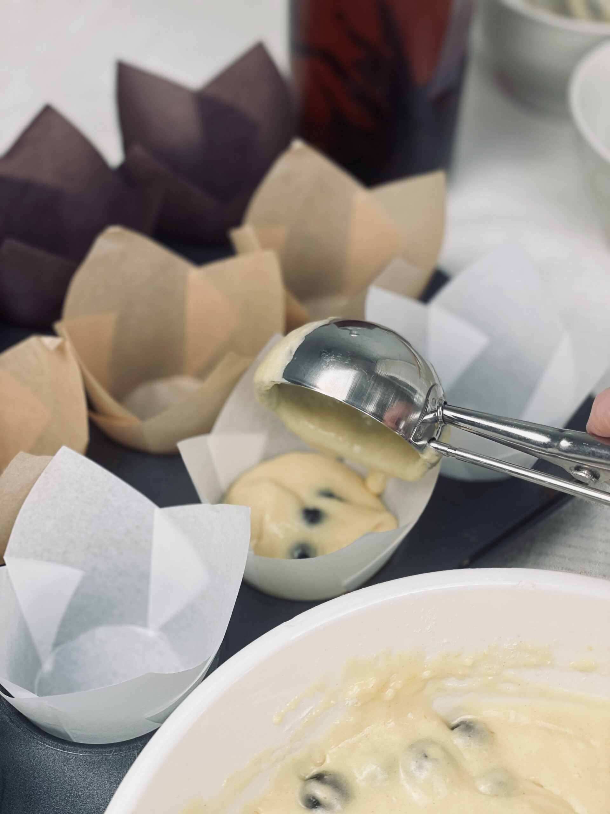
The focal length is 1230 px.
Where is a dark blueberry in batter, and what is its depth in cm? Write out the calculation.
Pixel: (324, 792)
Edge pixels: (300, 793), (349, 792)
Size in pixels = √((349 − 300)² + (793 − 792)²) = 49 px
Actual size ≈ 1.3 cm
Distance from the camera = focal length × actual size / size in pixels = 1230 × 1.3 / 49 = 32.6 cm
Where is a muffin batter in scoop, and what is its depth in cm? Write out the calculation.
Pixel: (333, 419)
Edge pixels: (259, 365), (418, 479)
Size in pixels = √((418 − 259)² + (479 − 365)²) = 196 px
Actual size ≈ 6.1 cm
Distance from the camera = focal length × actual size / size in pixels = 1230 × 6.1 / 196 = 38.3 cm
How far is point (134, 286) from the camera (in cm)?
42.9
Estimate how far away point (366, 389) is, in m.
0.35
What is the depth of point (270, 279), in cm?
41.6
